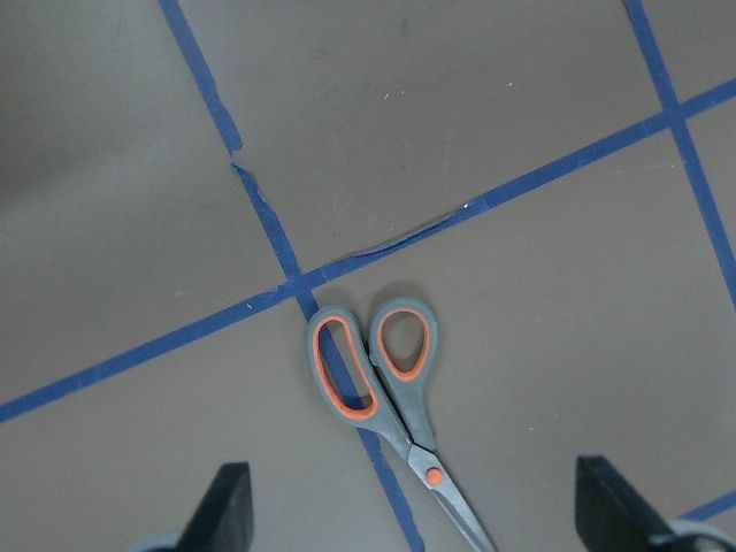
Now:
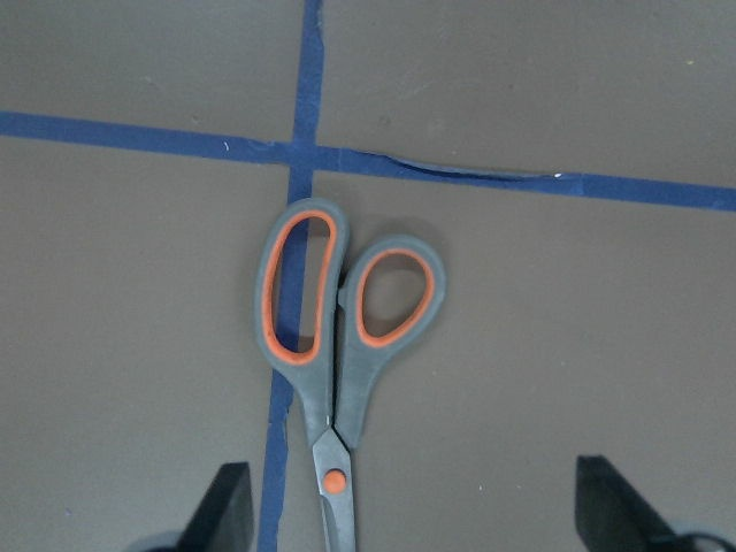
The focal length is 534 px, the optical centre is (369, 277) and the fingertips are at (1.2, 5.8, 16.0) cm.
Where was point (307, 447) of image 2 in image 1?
[405, 464]
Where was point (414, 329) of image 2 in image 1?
[430, 353]
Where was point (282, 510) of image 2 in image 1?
[411, 512]
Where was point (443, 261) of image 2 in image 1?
[423, 302]
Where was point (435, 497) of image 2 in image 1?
[504, 450]
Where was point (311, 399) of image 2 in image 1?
[390, 433]
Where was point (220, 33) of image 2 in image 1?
[206, 240]
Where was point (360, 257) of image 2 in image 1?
[370, 329]
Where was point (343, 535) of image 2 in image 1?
[458, 507]
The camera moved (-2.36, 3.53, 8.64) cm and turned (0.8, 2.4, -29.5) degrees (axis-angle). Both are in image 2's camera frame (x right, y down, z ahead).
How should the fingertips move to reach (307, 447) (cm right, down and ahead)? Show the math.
In image 1: (405, 464)
Lens distortion: small
Without the rotation = (405, 464) rotated by (-0.8, -2.4, 29.5) degrees = (284, 460)
Shift in x = 284 - 307 = -23 px
Pixels from centre = 284 - 369 = -85 px
Depth = (focal length · move right - pixels from centre · move ahead) / shift = (534 · (-2.36) - (-85) · 8.64) / (-23) = (-1260.24 - (-734.4)) / (-23) = -525.84 / (-23) = 22.9 cm
Right of the camera = (x - centre x) · depth / focal length = (307 - 369) · 22.9 / 534 = -2.7 cm
Down from the camera = (y - centre y) · depth / focal length = (447 - 277) · 22.9 / 534 = 7.3 cm
From the fingertips = (right, down, depth) - fingertips = (-2.7, 7.3, 22.9) - (1.2, 5.8, 16.0) = (-3.9, 1.5, 6.9) cm
Would closing now pinch that exact spot? no
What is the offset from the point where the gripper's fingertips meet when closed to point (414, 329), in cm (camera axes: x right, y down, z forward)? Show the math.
In image 1: (430, 353)
Lens distortion: small
Without the rotation = (430, 353) rotated by (-0.8, -2.4, 29.5) degrees = (361, 375)
Shift in x = 361 - 414 = -53 px
Pixels from centre = 361 - 369 = -8 px
Depth = (focal length · move right - pixels from centre · move ahead) / shift = (534 · (-2.36) - (-8) · 8.64) / (-53) = (-1260.24 - (-69.12)) / (-53) = -1191.12 / (-53) = 22.5 cm
Right of the camera = (x - centre x) · depth / focal length = (414 - 369) · 22.5 / 534 = 1.9 cm
Down from the camera = (y - centre y) · depth / focal length = (329 - 277) · 22.5 / 534 = 2.2 cm
From the fingertips = (right, down, depth) - fingertips = (1.9, 2.2, 22.5) - (1.2, 5.8, 16.0) = (0.7, -3.6, 6.5) cm
Would closing now pinch that exact spot? no
